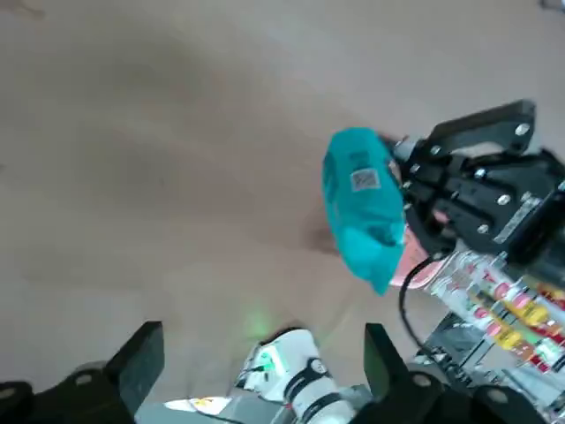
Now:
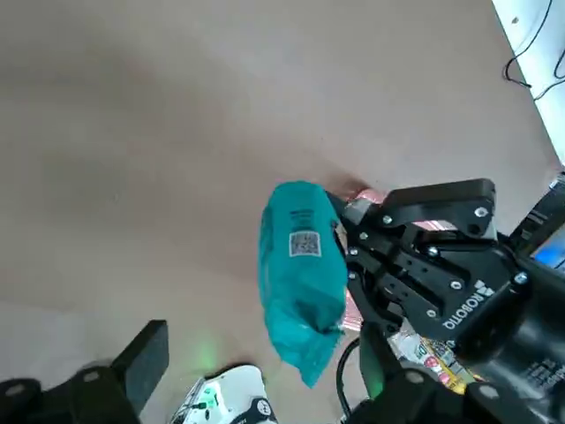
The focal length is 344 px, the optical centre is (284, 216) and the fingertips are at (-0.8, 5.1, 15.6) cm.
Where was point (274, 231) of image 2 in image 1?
[337, 172]
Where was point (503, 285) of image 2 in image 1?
[548, 194]
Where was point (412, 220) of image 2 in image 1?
[458, 148]
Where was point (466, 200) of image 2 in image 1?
[507, 121]
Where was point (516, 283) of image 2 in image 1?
[559, 191]
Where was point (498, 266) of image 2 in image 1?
[542, 177]
